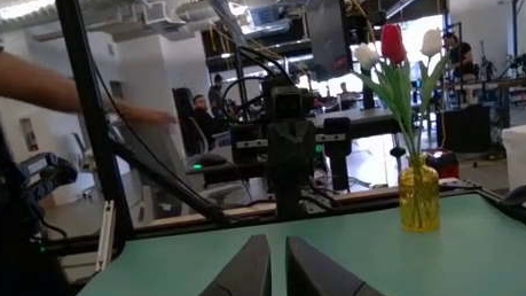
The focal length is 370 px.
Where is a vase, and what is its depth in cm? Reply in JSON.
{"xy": [417, 180], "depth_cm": 60.9}
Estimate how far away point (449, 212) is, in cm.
66.9
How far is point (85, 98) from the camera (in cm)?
73.6
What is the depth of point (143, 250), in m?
0.740
